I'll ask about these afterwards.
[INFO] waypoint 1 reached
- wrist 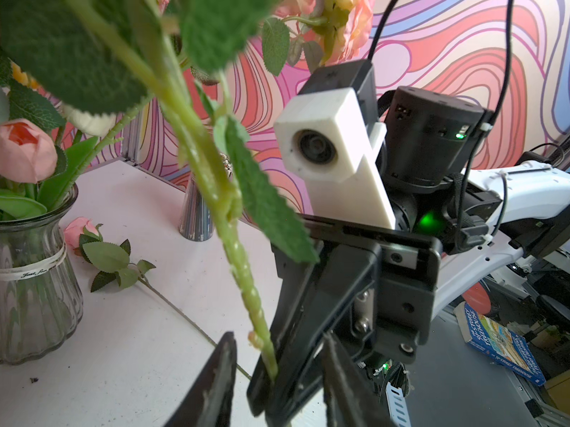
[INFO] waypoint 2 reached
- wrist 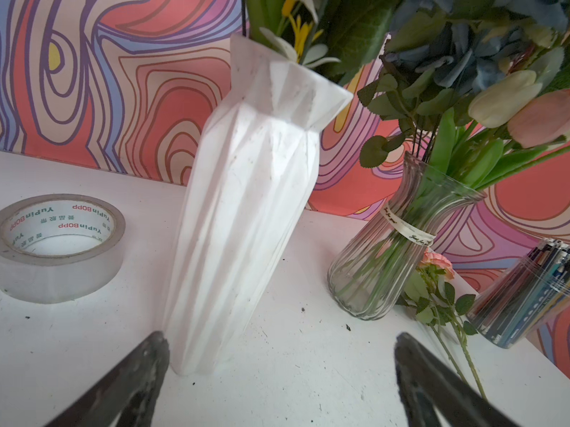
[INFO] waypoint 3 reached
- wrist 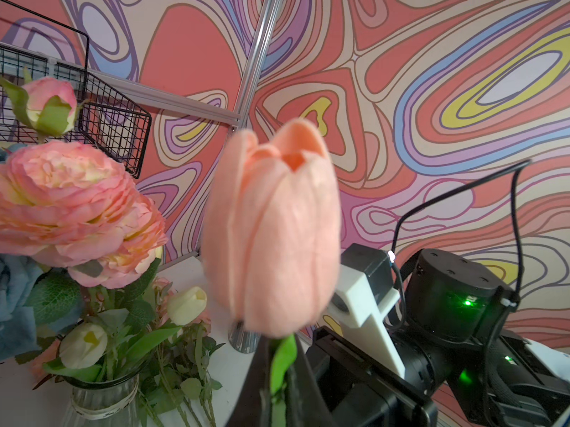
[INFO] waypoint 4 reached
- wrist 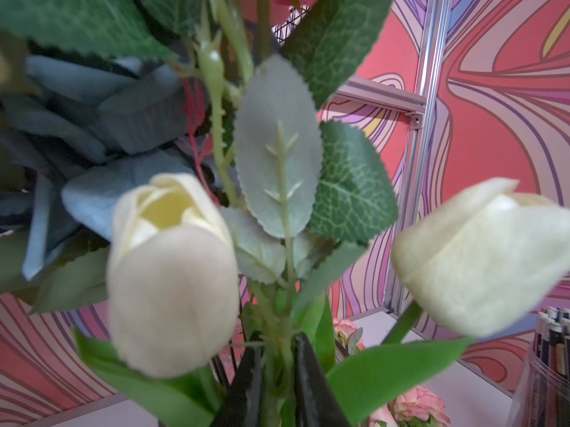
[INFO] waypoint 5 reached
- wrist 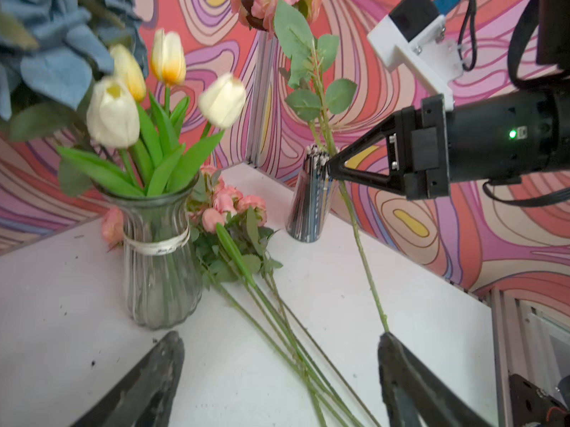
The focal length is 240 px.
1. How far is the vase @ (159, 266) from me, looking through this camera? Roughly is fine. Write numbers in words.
twenty-eight centimetres
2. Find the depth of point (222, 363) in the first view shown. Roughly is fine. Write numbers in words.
eight centimetres
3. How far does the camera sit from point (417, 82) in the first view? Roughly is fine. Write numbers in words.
fifty-four centimetres
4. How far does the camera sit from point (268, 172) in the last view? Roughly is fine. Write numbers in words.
eighty-three centimetres
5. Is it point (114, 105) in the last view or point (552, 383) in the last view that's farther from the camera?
point (552, 383) in the last view
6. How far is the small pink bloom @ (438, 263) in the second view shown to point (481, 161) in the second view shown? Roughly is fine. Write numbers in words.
thirty-one centimetres
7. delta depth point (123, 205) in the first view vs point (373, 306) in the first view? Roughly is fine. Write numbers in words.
forty-one centimetres
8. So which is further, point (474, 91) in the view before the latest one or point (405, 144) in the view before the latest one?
point (405, 144) in the view before the latest one
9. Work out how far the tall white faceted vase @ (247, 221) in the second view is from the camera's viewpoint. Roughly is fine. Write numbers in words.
thirteen centimetres
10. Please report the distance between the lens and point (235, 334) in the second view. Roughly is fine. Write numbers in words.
twenty centimetres
